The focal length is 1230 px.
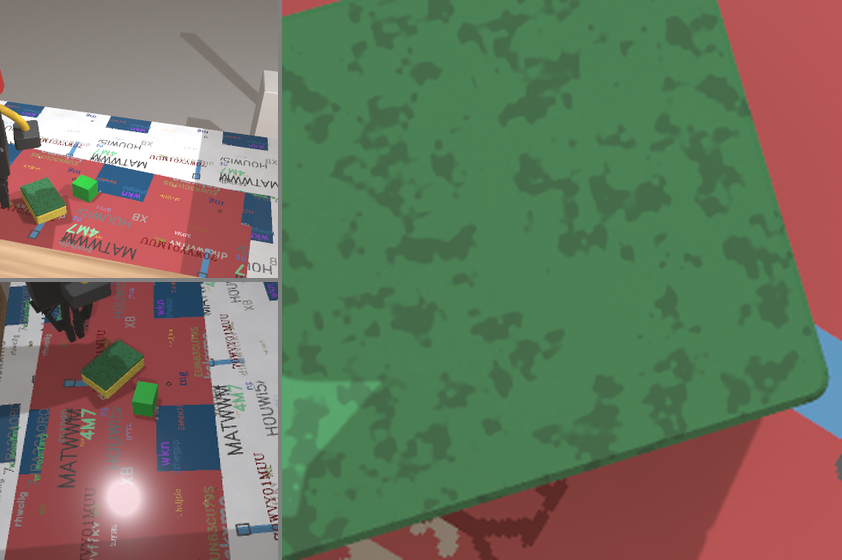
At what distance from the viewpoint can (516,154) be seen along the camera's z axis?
5.56 inches

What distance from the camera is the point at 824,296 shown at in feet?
0.556

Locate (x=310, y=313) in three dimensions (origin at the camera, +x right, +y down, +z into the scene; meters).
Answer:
(-0.028, 0.004, 0.139)

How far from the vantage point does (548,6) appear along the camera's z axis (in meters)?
0.142

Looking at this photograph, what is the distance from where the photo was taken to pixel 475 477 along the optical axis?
5.46 inches

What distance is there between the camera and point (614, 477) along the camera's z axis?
0.167m

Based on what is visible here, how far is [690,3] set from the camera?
0.469 feet

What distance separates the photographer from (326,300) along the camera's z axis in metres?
0.139

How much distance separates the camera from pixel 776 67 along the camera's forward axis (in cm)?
17.1

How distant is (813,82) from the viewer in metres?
0.171
